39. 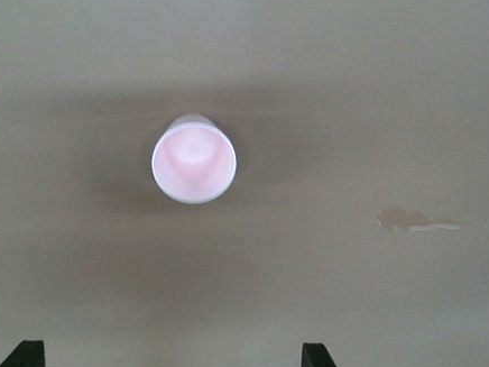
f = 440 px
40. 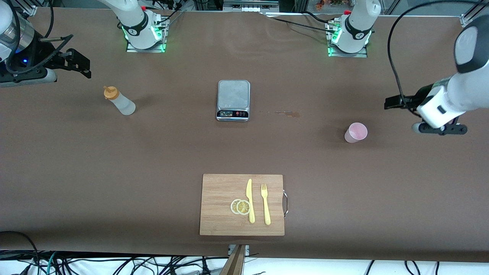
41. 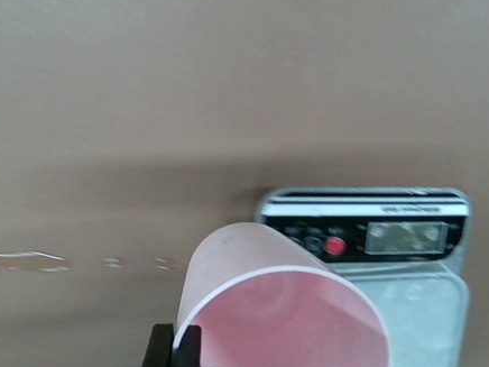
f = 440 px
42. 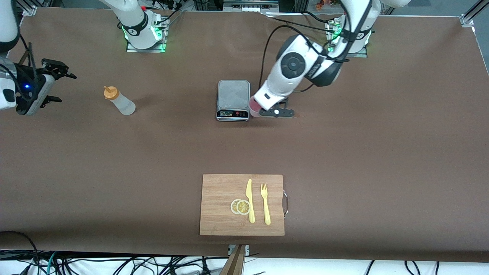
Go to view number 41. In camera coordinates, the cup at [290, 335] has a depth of twenty-one centimetres.
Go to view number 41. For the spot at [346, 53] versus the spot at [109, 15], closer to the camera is the spot at [109, 15].
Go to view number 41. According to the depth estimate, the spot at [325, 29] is twenty-eight centimetres from the camera.
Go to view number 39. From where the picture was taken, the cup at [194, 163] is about forty-seven centimetres away.
